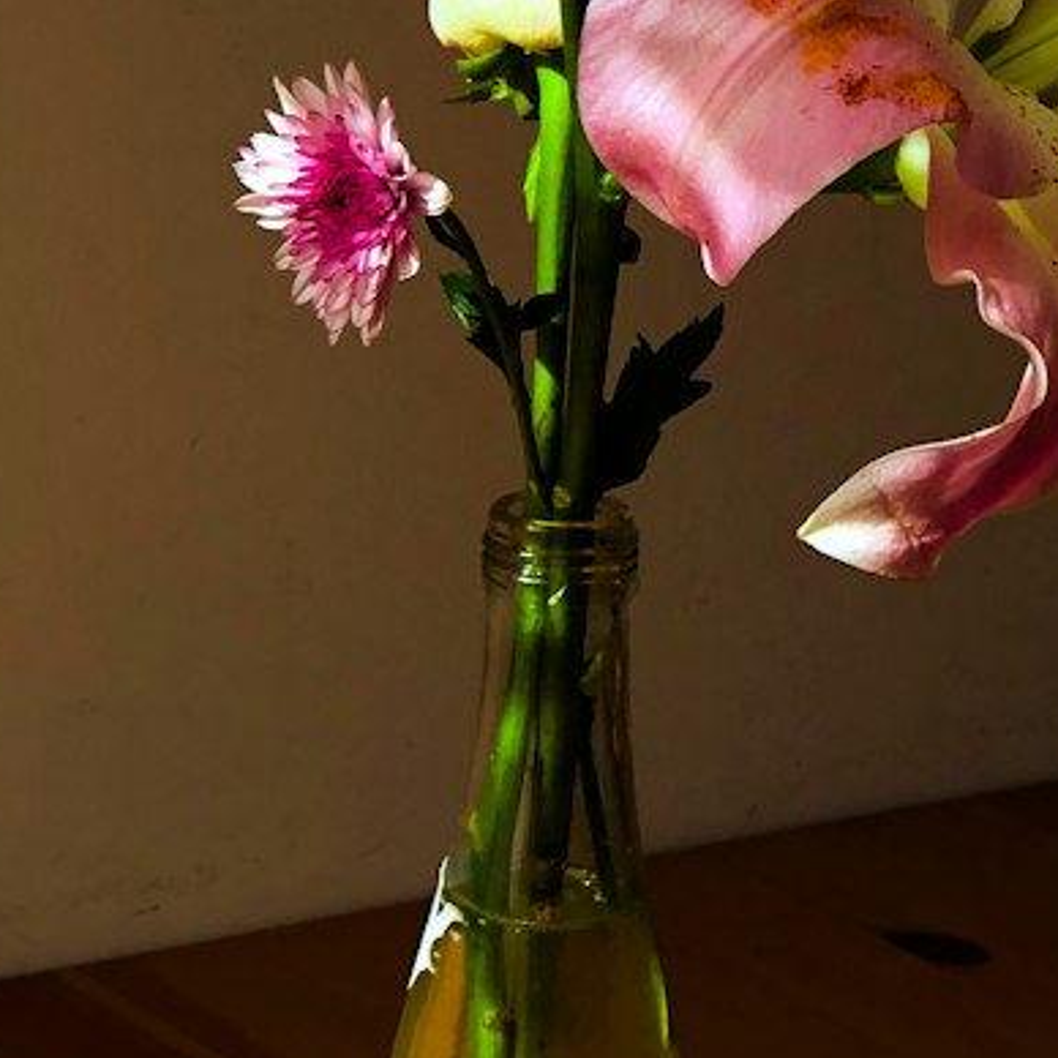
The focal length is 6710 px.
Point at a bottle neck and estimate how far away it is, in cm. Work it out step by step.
Position in the image: (554, 721)
Edge pixels: (549, 917), (560, 519)
Size in pixels = √((560 − 549)² + (917 − 519)²) = 398 px
Real size ≈ 6.3 cm
Distance from the camera = focal length × real size ÷ size in pixels = 6710 × 6.3 ÷ 398 = 106.2 cm
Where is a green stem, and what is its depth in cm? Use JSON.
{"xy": [538, 628], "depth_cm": 105.0}
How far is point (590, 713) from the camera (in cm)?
105.7
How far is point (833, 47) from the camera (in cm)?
97.4
